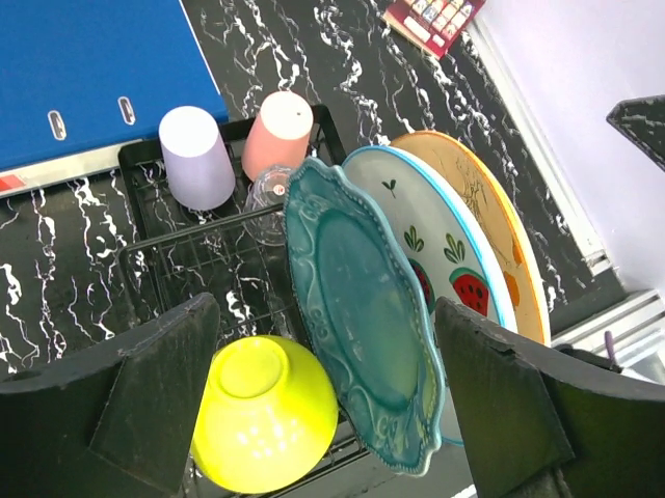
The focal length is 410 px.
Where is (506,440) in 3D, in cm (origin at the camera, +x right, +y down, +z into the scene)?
(3.9, 4.3, 9.1)

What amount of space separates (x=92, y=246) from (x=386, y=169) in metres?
0.44

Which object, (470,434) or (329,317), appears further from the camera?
(329,317)

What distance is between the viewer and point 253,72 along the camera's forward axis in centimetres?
64.3

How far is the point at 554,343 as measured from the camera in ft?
2.08

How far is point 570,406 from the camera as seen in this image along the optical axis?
0.07m

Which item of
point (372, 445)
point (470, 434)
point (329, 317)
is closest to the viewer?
point (470, 434)

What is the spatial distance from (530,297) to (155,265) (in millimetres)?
470

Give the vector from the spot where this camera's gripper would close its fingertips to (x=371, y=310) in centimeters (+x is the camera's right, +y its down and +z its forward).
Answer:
(2.7, 1.9, 11.8)

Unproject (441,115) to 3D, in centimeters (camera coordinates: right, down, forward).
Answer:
(18.6, -23.8, 70.1)

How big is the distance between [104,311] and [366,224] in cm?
43.3

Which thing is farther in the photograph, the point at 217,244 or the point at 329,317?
the point at 217,244

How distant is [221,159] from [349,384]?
298 millimetres

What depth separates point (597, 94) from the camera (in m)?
0.67

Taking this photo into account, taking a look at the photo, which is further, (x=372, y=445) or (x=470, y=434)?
(x=372, y=445)

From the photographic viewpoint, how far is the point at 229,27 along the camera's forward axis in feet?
2.15

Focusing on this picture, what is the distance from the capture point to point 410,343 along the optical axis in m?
0.23

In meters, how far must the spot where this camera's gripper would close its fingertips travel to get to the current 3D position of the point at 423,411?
0.09

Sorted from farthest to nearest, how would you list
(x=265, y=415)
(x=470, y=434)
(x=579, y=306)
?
(x=579, y=306) > (x=265, y=415) > (x=470, y=434)

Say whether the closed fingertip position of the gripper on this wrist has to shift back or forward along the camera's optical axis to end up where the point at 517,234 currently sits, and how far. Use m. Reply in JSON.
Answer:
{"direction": "forward", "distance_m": 0.048}

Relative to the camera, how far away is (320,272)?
0.32 meters

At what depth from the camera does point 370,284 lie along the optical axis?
0.25 m

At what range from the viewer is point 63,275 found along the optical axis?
0.51 m

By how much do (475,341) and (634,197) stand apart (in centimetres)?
74.1

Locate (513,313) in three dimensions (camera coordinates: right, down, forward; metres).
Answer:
(0.085, 0.029, 0.190)

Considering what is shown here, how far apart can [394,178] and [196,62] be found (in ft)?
1.39

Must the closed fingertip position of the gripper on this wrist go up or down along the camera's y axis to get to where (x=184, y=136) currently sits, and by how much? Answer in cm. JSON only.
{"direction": "up", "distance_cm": 14.2}
